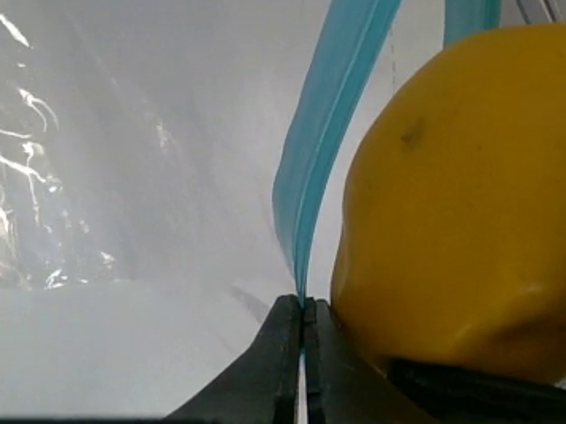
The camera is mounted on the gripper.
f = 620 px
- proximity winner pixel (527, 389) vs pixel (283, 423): pixel (283, 423)
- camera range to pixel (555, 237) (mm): 99
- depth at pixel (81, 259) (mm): 325
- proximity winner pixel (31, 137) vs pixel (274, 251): pixel (31, 137)
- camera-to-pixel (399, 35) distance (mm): 315
